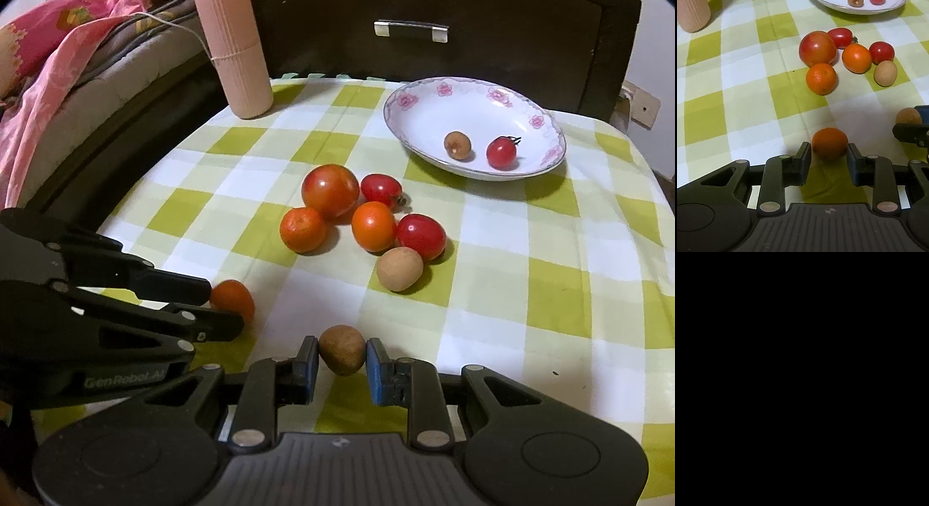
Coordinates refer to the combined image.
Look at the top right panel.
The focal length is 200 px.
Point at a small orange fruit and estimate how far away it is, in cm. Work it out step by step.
Position in the image: (830, 143)
Edges: (825, 128), (834, 160)
Size in pixels = √((834 − 825)² + (160 − 128)²) = 33 px
Actual size ≈ 2.6 cm
Depth = focal length × actual size / size in pixels = 200 × 2.6 / 33 = 15.8 cm
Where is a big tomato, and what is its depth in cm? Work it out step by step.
Position in the image: (818, 47)
Edges: (798, 51), (835, 45)
Size in pixels = √((835 − 798)² + (51 − 45)²) = 37 px
Actual size ≈ 4.1 cm
Depth = focal length × actual size / size in pixels = 200 × 4.1 / 37 = 22.2 cm
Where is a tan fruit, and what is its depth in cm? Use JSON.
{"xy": [885, 73], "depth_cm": 21.4}
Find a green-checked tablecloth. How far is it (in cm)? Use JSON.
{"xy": [737, 95], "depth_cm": 20.6}
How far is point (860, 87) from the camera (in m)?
0.227
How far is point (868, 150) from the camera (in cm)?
19.1
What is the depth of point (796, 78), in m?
0.225
